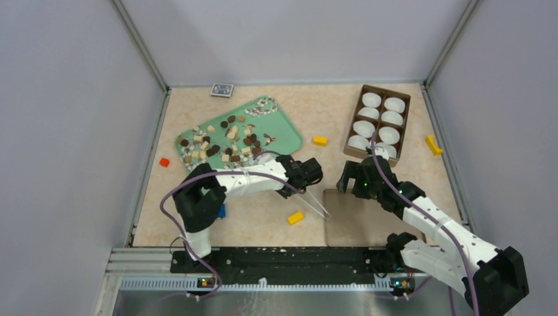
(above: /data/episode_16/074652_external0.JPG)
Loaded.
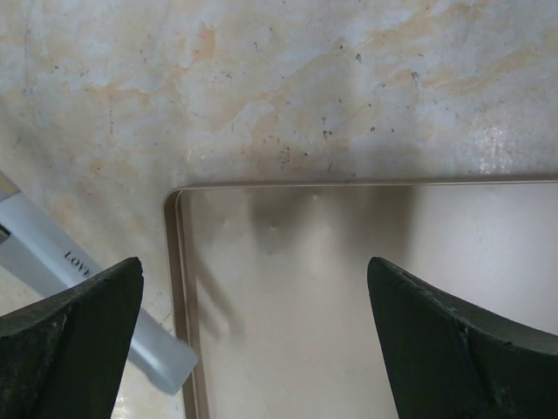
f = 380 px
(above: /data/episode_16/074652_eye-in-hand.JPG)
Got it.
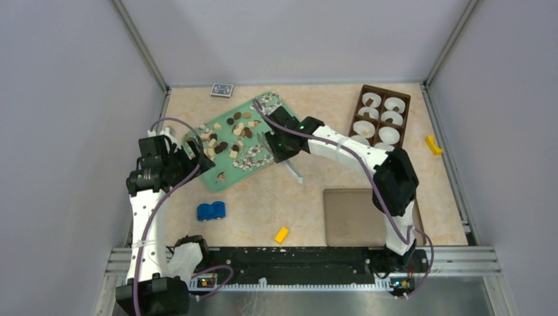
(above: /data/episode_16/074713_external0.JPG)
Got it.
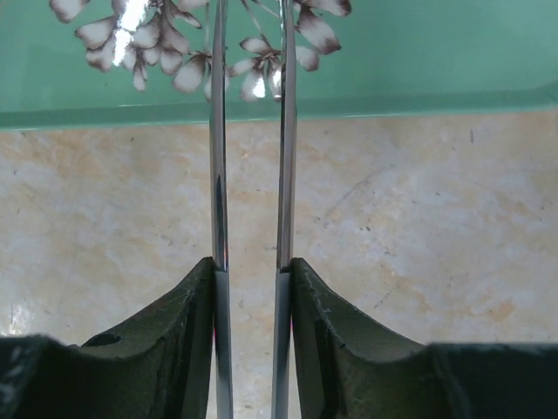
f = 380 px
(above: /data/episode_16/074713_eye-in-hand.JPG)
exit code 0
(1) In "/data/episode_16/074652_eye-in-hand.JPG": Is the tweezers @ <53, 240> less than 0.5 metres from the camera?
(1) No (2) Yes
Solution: (2) Yes
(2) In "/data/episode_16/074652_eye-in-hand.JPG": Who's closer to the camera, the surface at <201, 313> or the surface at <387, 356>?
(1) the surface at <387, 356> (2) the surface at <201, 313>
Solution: (1) the surface at <387, 356>
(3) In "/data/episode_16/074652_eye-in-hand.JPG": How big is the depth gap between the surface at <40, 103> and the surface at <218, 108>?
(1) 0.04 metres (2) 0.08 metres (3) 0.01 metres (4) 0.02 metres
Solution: (1) 0.04 metres
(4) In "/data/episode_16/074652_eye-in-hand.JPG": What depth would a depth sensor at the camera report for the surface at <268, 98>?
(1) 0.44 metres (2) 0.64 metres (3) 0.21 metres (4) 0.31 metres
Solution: (3) 0.21 metres
